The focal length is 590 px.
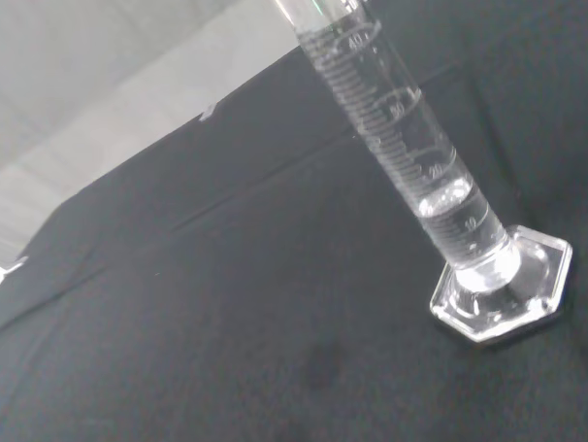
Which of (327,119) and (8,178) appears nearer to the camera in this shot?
(327,119)

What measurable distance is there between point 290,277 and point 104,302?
0.775 feet

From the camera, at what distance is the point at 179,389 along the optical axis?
0.358 metres

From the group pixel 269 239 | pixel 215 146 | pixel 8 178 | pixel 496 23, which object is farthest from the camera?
pixel 8 178

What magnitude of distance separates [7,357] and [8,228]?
176.0 cm

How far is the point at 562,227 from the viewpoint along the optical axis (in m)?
0.269

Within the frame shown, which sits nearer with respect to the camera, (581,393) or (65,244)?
(581,393)

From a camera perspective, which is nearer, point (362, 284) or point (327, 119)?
point (362, 284)

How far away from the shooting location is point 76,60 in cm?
173.0

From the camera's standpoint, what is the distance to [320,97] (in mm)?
597

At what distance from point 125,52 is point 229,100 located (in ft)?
3.417

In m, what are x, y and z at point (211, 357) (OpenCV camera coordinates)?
(-0.051, 0.083, 0.362)

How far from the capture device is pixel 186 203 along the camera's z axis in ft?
1.973

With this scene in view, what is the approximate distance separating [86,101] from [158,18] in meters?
0.356

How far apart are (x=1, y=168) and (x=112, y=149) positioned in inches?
15.46

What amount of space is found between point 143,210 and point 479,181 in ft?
1.437

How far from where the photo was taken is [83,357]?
0.473 metres

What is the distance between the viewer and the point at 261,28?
1678mm

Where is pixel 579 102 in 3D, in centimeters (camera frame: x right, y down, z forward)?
(15.9, -6.6, 33.3)

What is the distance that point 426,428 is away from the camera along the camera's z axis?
9.13 inches

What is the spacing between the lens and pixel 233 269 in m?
0.431

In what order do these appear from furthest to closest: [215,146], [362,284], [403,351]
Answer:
[215,146] → [362,284] → [403,351]

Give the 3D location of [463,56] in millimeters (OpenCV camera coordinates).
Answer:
(133, -129, 469)
